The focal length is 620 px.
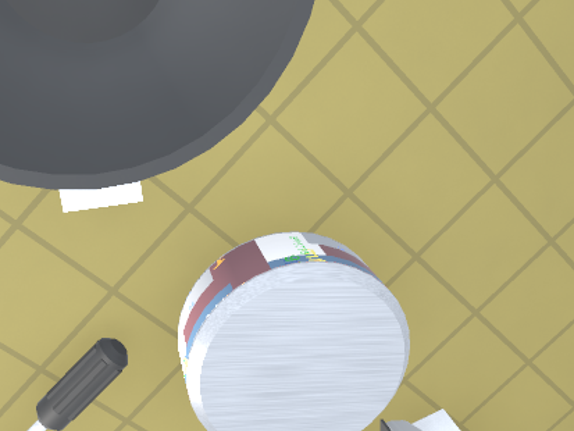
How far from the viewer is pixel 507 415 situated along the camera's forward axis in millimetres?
313

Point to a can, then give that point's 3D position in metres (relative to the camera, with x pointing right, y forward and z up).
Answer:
(291, 345), at (0.001, 0.219, -0.046)

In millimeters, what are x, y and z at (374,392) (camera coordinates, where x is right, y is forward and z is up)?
(32, 238, -67)

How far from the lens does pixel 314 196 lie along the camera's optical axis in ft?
0.787

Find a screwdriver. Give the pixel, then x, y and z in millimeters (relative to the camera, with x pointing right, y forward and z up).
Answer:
[71, 395], at (-81, 225, -68)

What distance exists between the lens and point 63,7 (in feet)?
0.611

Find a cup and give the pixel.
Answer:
(53, 11)

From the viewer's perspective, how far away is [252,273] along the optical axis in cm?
21.3

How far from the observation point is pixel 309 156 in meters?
0.233

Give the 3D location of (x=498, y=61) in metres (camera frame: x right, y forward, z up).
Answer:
(0.078, 0.240, 0.057)

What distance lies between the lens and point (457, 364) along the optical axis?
292 mm

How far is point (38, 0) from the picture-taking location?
183mm

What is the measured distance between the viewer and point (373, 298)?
0.221m
